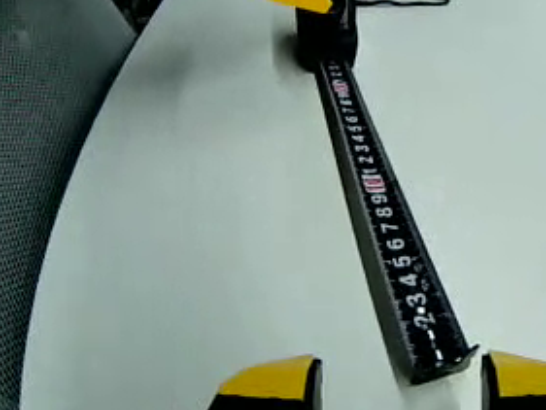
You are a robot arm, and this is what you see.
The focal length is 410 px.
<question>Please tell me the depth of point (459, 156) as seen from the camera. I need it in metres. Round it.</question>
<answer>Somewhere near 0.22 m.</answer>
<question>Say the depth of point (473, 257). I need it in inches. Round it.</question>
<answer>Looks like 7 in.</answer>
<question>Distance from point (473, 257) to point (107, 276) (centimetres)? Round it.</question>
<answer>Approximately 18 cm.</answer>
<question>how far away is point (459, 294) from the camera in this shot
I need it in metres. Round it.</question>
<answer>0.16 m from the camera.</answer>
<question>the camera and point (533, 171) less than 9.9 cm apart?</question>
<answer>No.</answer>
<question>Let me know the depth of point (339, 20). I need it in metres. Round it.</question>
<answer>It's about 0.28 m away.</answer>
